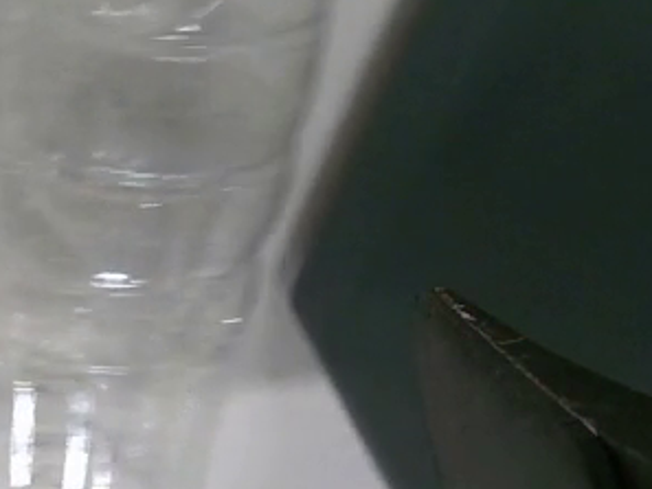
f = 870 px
The nearer to the camera, of the spot at pixel (x=585, y=351) and the spot at pixel (x=119, y=253), is the spot at pixel (x=585, y=351).
The spot at pixel (x=527, y=417) sits 0.103 meters from the camera.
When the spot at pixel (x=45, y=343) and the spot at pixel (x=525, y=347) are compared by distance to the camera, the closer is the spot at pixel (x=525, y=347).
In the comparison between the spot at pixel (x=457, y=132) and the spot at pixel (x=315, y=310), the closer to the camera is the spot at pixel (x=457, y=132).
